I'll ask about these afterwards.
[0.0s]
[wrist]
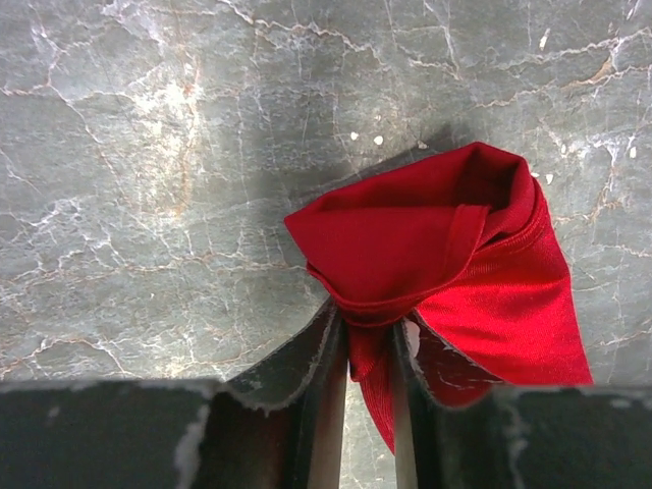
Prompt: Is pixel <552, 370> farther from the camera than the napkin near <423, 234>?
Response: Yes

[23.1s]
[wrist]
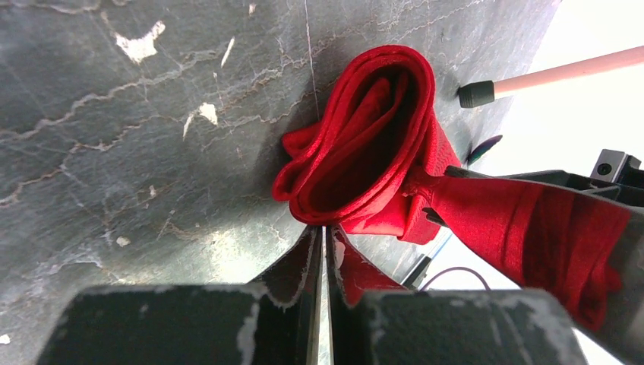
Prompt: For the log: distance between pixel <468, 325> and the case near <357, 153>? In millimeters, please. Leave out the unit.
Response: 107

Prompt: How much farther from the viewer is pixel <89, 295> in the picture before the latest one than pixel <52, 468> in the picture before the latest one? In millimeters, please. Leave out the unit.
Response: 109

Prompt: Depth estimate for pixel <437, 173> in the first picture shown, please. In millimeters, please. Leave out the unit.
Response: 129

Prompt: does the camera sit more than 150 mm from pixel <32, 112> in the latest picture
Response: No

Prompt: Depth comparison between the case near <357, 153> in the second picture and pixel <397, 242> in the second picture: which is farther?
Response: pixel <397, 242> in the second picture

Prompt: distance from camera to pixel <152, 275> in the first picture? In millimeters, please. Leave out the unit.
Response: 141

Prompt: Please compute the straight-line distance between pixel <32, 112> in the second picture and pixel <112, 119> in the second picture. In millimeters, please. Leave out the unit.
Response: 14

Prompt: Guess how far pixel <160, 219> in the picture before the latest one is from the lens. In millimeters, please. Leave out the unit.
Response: 133

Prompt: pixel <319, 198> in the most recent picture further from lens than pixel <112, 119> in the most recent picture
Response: Yes

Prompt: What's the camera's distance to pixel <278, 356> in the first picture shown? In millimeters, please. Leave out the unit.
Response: 95

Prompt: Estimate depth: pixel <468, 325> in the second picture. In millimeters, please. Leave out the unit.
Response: 31

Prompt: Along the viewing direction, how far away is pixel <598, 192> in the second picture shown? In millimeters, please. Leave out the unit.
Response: 141

